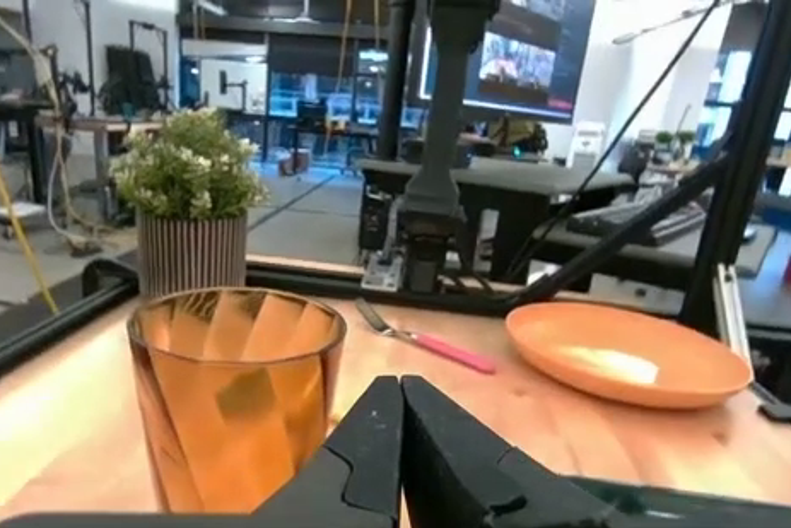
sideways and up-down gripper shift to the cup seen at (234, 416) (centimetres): 5.0 left, then 4.9 down
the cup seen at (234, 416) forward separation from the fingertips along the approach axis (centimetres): 8.0
